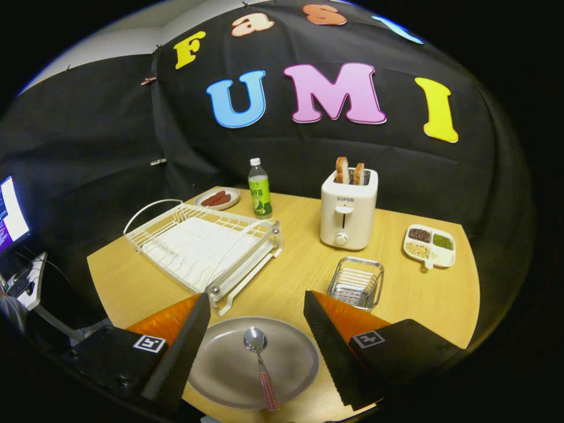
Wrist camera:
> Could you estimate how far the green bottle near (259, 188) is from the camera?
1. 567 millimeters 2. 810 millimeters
1
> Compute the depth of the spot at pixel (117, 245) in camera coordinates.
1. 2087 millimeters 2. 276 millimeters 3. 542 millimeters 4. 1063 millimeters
3
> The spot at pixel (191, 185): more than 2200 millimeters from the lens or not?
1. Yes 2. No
2
